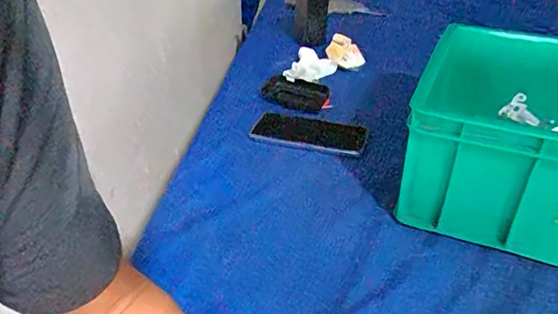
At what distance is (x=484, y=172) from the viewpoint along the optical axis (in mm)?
461

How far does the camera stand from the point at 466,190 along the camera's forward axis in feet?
1.619

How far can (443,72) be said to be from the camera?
0.827 metres

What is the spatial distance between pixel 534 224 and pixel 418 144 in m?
0.142

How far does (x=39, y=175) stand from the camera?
9.49 inches

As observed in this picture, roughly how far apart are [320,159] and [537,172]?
0.891 ft

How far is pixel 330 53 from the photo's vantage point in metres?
0.961

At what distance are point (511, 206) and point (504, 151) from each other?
8.2 cm

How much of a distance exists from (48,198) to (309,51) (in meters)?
0.710

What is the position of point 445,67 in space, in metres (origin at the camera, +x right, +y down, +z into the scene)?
(0.289, -0.155, 0.811)

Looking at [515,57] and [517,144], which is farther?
[515,57]

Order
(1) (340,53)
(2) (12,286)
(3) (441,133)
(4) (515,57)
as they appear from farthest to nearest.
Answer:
(1) (340,53)
(4) (515,57)
(3) (441,133)
(2) (12,286)

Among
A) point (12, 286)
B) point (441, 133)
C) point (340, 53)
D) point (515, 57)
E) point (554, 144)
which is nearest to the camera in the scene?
point (12, 286)

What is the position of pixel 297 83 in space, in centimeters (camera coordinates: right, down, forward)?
(3.2, -12.4, 78.6)

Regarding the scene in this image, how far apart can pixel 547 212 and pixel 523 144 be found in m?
0.098

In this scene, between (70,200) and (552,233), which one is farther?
(552,233)

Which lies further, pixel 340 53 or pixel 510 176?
pixel 340 53

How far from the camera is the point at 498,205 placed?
1.591ft

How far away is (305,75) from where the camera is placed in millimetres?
808

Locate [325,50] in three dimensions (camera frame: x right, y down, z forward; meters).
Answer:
(0.094, -0.214, 0.938)

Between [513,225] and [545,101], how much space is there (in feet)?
1.311

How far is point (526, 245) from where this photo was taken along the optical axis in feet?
1.617

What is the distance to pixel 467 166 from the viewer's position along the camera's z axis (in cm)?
46.5
